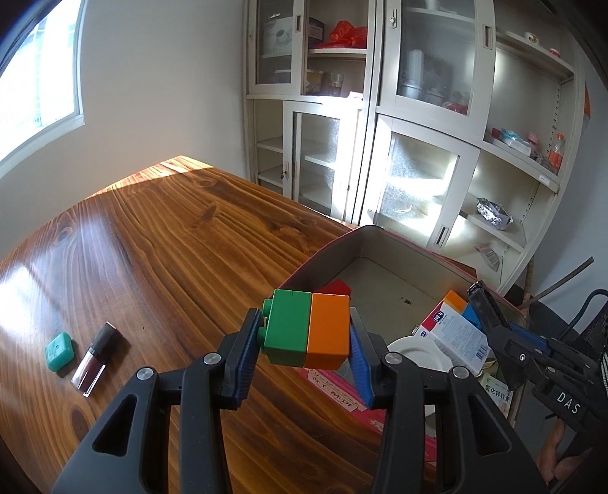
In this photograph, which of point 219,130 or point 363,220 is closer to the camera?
point 363,220

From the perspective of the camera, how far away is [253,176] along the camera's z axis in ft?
5.180

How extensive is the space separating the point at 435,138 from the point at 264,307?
0.889 meters

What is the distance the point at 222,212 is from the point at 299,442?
358 mm

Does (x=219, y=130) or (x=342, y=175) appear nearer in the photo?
(x=342, y=175)

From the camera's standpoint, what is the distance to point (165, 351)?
19.2cm

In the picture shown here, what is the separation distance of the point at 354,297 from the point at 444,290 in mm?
114

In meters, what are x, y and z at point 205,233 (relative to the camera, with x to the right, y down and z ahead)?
(-0.147, -0.031, 0.341)

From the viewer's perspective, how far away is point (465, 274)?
8.44 inches

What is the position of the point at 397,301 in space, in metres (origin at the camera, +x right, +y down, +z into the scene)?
(0.115, 0.057, 0.254)

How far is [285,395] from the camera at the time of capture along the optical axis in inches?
6.87

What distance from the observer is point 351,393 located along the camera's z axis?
13.2cm

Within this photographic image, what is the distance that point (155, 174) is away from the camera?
0.546 metres

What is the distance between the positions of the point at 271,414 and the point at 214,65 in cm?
150.3

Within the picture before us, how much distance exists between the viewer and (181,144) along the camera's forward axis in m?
1.084

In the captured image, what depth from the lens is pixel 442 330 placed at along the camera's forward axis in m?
0.170

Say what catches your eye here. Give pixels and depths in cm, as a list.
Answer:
- bin (364, 235): 28.0 cm
